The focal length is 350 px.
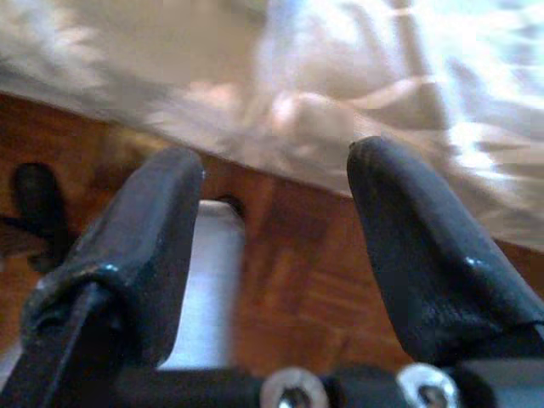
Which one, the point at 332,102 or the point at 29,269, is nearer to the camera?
the point at 332,102

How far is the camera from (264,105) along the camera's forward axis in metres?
0.274

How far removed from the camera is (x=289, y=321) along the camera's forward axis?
713mm

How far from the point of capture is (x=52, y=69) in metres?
0.279

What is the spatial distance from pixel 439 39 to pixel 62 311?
26.8 cm

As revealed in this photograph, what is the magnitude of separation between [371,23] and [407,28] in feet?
0.083

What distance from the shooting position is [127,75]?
0.273 meters

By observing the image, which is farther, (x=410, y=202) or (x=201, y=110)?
(x=201, y=110)

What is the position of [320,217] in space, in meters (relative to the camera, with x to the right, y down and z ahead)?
(0.105, 0.033, 0.691)

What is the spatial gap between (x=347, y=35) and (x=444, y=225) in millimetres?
210

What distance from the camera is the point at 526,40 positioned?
241mm

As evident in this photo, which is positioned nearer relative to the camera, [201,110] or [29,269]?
[201,110]

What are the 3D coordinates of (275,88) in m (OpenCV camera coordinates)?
(0.005, -0.085, 0.257)

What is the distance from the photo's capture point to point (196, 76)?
10.23 inches

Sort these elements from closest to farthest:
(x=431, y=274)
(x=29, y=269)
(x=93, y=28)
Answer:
(x=431, y=274)
(x=93, y=28)
(x=29, y=269)

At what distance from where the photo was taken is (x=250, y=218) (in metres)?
0.670

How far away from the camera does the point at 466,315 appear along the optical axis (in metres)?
0.058

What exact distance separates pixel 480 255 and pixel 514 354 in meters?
0.017

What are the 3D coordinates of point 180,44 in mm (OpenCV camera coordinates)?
(-63, -111, 240)

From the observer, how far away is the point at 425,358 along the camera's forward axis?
0.065m

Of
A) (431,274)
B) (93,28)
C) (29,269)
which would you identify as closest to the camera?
(431,274)

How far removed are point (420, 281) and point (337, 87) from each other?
214mm

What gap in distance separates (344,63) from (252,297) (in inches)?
21.60
